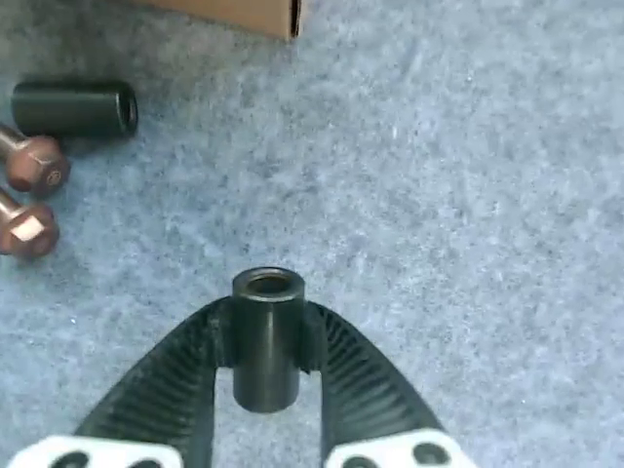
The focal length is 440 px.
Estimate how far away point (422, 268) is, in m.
0.158
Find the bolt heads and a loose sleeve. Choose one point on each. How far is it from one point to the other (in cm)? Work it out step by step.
Bolt heads: at (30, 161), depth ~ 14.2 cm
Loose sleeve: at (73, 107), depth ~ 14.3 cm
Gap across the image ~ 2.2 cm
Depth gap = 14.3 - 14.2 = 0.1 cm
Distance = sqrt(gap across the image**2 + depth gap**2) = sqrt(2.2**2 + 0.1**2) = 2.2 cm
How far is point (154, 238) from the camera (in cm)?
15.5
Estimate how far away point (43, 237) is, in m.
0.140
